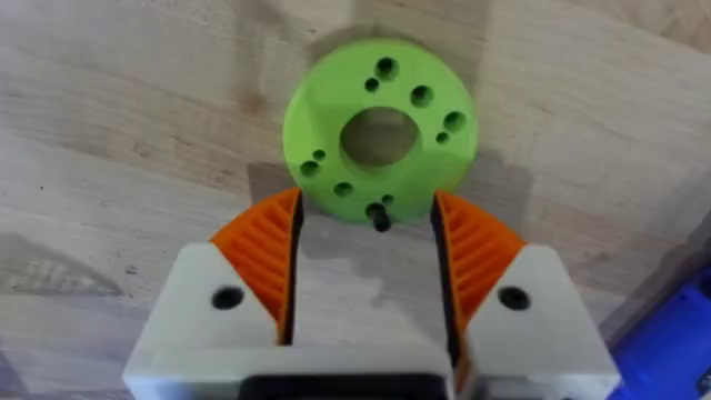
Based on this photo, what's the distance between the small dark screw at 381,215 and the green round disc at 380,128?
4.3 cm.
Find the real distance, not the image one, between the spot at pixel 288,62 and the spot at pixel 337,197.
6.8 cm.
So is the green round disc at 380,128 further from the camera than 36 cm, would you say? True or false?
False.
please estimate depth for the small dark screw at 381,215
20.1 cm.
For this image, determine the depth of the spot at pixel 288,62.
18.7 cm.
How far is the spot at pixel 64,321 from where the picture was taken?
26.5 cm.
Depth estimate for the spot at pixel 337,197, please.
20.5 cm.
